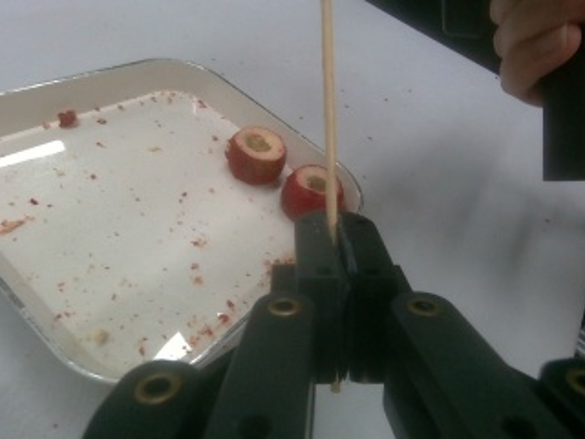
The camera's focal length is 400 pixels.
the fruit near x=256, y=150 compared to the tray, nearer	the tray
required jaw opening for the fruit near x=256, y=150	3.0 cm
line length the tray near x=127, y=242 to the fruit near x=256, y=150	7.6 cm
